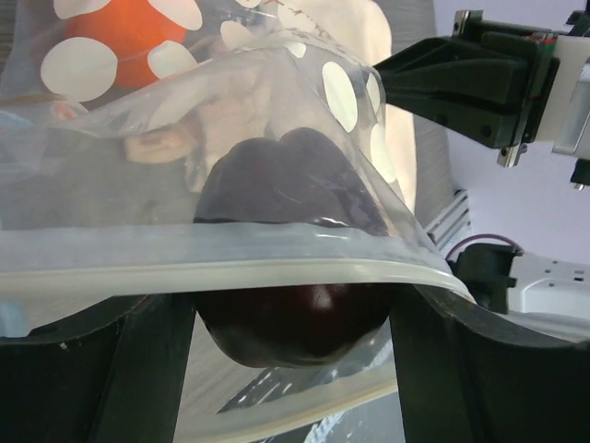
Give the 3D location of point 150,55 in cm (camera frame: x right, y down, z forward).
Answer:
(-9.4, -10.9, 23.3)

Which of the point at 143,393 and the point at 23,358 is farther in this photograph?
the point at 143,393

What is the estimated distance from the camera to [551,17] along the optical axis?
1.886 feet

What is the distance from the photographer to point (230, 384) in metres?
0.32

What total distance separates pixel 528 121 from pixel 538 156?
0.54 meters

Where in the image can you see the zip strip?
(230, 269)

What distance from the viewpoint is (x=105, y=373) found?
0.07 meters

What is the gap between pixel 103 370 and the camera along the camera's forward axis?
0.239 ft

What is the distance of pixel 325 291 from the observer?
0.340 ft

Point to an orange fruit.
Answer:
[129,28]

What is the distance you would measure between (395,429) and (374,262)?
54.9 centimetres

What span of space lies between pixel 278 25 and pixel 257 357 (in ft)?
0.99

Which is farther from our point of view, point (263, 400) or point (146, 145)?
point (263, 400)

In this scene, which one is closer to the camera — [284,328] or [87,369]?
[87,369]

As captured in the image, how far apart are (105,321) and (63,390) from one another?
2.0cm

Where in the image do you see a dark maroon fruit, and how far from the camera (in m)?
[292,323], 0.104 m

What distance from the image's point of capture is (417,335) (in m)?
0.10

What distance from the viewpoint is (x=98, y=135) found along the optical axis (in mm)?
212

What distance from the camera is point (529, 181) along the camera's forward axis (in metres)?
0.68

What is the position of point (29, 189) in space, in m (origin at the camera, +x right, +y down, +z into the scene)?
(-0.140, -0.018, 0.189)
